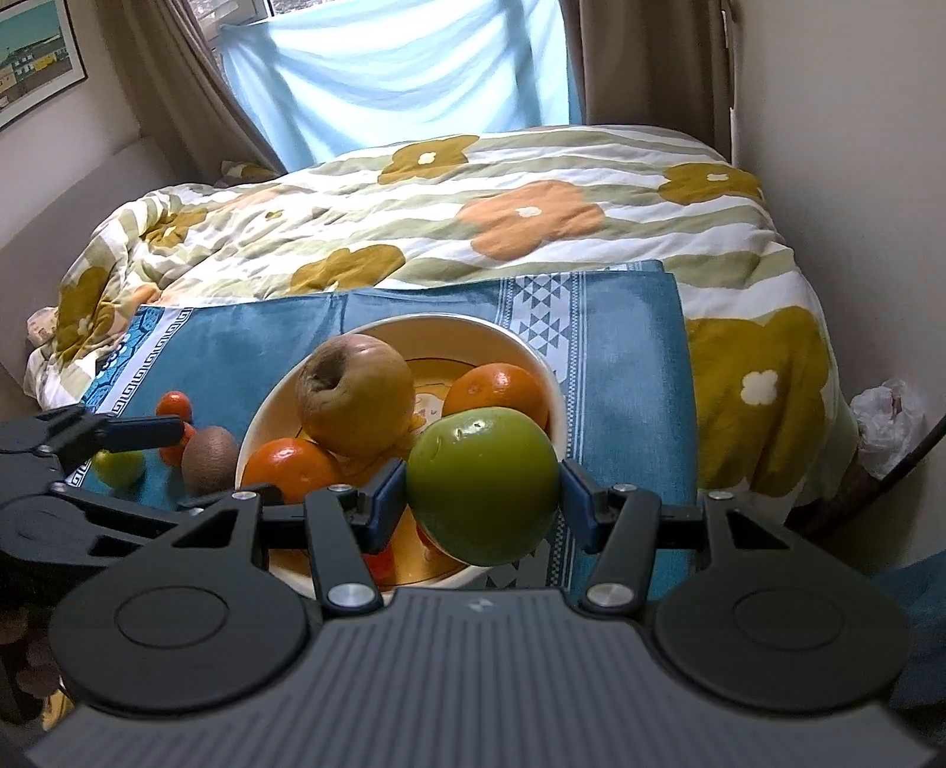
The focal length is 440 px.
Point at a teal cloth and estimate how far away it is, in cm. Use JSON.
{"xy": [609, 331], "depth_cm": 30.7}
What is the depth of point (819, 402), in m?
0.427
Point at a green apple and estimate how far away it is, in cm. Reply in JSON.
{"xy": [484, 468], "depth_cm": 11.8}
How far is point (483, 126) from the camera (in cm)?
144.7
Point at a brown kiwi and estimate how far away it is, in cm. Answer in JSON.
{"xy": [208, 465], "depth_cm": 25.1}
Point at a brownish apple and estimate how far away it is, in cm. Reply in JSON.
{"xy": [356, 382], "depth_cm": 23.3}
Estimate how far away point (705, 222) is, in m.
0.676
